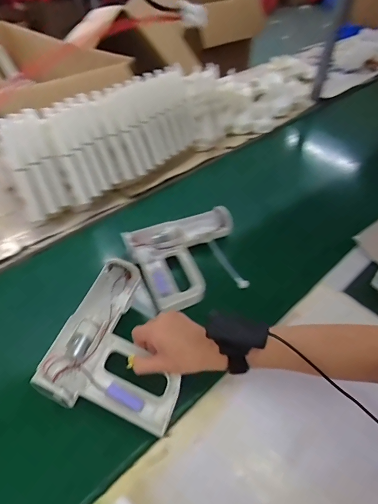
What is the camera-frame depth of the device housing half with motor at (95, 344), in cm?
49.5
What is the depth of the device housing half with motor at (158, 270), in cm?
66.1
